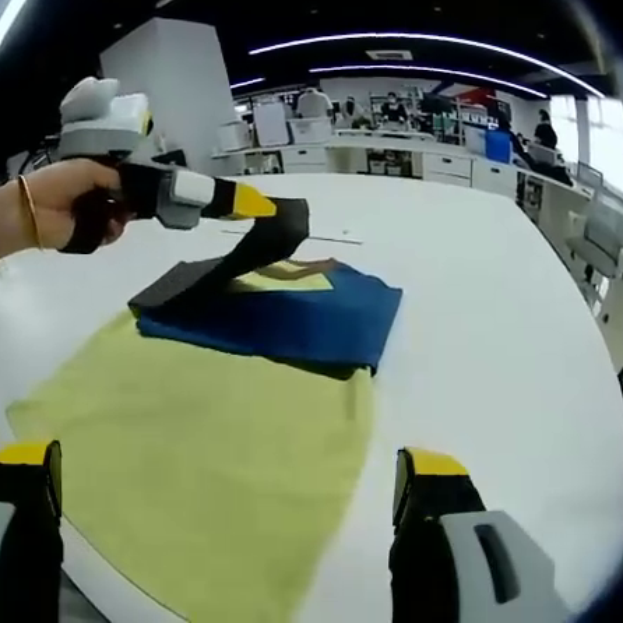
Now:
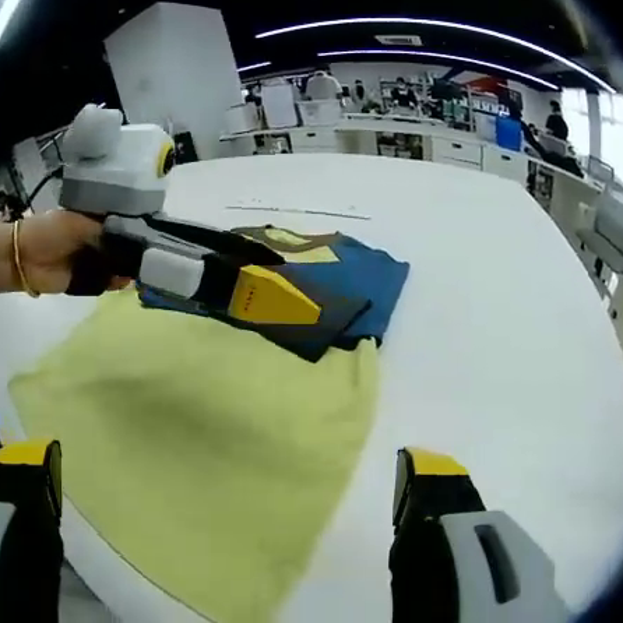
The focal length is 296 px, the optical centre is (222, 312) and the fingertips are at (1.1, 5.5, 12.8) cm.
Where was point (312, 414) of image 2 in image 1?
[311, 437]
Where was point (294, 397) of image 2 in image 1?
[293, 421]
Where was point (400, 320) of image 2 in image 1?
[394, 347]
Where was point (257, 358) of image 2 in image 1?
[256, 383]
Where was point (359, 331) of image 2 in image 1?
[355, 359]
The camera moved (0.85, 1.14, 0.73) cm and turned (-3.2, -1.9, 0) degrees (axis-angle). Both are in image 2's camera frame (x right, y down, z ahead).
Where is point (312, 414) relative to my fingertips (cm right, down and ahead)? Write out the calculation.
Same point in image 1: (311, 437)
Lens distortion: too large to triangulate
Estimated depth ≈ 19.9 cm
Right of the camera ≈ 6.5 cm
Down from the camera ≈ 7.4 cm
From the fingertips = (right, down, depth) − fingertips = (6.5, 7.4, 19.9) − (1.1, 5.5, 12.8) = (5.4, 1.9, 7.1) cm
Between the fingers? no
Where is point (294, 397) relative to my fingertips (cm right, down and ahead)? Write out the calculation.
Same point in image 1: (293, 421)
Lens distortion: small
With the camera's turn undone = (293, 421) rotated by (3.2, 1.9, 0) degrees = (302, 403)
Parallax in x = 302 − 294 = 8 px, too small to triangulate
Estimated depth ≈ 21.5 cm
Right of the camera ≈ 5.4 cm
Down from the camera ≈ 6.5 cm
From the fingertips = (right, down, depth) − fingertips = (5.4, 6.5, 21.5) − (1.1, 5.5, 12.8) = (4.3, 1.0, 8.7) cm
Between the fingers? no
